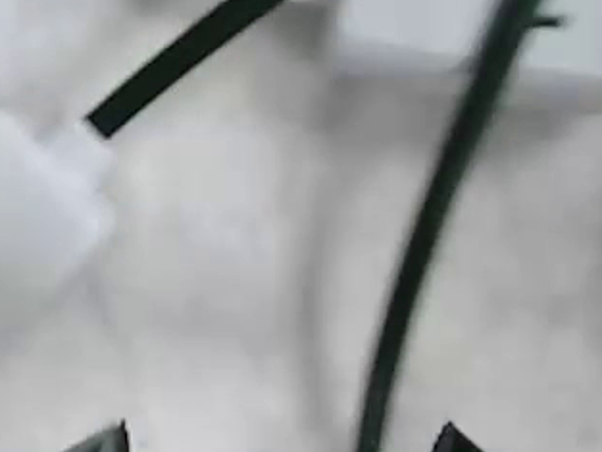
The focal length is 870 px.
How long would a straight line from pixel x=420, y=429 to pixel x=449, y=106 be?
a: 30 millimeters
b: 52 millimeters
=> b
Could you estimate how far pixel x=449, y=106 is from the camera?
a: 139 millimeters
b: 297 millimeters
c: 65 millimeters
=> a
Roughly how far is pixel x=533, y=358 from pixel x=250, y=168 in the actual scene?
a: 90 millimeters
b: 147 millimeters
c: 54 millimeters
d: 33 millimeters
=> c
What is the true 3D distance from pixel x=139, y=54 to pixel x=364, y=306?
a: 236 millimeters
b: 143 millimeters
c: 87 millimeters
d: 53 millimeters
=> d
distance from camera to pixel x=139, y=54?
a: 133 millimeters
b: 221 millimeters
=> a
Need depth of pixel x=147, y=193 from the camera.
a: 222 millimeters
b: 136 millimeters
=> b
How far is pixel x=420, y=429 from where the picture was taken?
a: 146 millimeters
b: 78 millimeters
=> a
